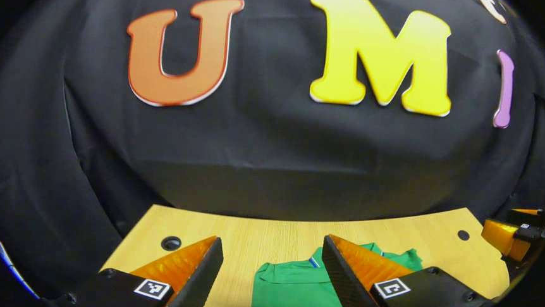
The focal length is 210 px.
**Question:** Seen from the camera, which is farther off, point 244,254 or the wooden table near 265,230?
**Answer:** wooden table near 265,230

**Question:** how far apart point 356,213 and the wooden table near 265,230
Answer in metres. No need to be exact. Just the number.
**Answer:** 0.24

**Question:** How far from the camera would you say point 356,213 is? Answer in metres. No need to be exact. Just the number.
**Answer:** 0.48

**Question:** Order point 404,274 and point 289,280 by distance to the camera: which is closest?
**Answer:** point 404,274

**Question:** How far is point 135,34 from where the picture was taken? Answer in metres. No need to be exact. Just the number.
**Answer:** 0.33

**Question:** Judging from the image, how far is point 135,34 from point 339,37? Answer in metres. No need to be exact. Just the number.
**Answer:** 0.48

